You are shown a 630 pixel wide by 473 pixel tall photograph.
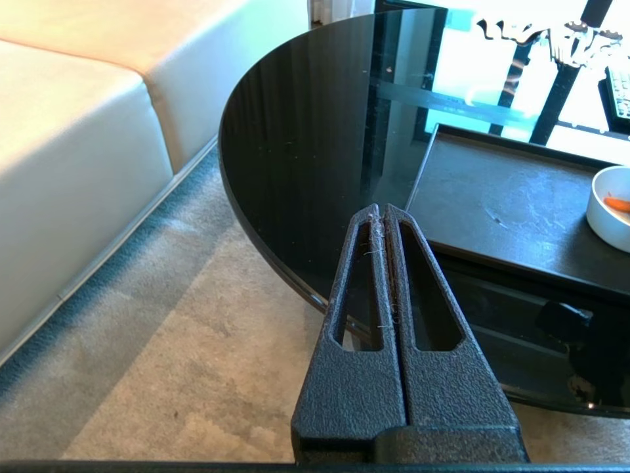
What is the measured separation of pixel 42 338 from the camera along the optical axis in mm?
914

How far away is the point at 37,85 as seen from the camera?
31.58 inches

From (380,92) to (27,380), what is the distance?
0.851 m

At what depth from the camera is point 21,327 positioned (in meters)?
0.752

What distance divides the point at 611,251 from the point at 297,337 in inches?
23.92

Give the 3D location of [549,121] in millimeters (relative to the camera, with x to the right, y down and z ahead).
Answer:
(384, -188, 679)

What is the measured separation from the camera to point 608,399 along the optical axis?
365 mm

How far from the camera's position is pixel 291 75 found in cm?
75.8

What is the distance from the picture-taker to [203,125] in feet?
3.559

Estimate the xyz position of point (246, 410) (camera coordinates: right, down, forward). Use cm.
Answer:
(-12.7, 32.6, 80.3)

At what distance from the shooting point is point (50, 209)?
737mm

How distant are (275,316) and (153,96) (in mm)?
520

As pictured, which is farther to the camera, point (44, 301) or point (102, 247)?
point (102, 247)

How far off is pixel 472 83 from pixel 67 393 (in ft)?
3.102

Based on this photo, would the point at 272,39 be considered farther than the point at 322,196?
Yes

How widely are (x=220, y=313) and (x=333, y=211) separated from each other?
0.514m

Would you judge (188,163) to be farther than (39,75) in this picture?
Yes

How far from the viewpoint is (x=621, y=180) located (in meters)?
0.504

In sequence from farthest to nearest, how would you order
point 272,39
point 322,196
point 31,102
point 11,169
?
point 272,39
point 31,102
point 11,169
point 322,196

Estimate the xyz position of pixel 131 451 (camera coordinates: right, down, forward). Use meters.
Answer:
(-0.320, 0.377, 0.762)

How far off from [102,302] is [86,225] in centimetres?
22.6

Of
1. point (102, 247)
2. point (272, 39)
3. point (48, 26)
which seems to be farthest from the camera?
point (272, 39)

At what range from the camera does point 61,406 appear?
0.818 m
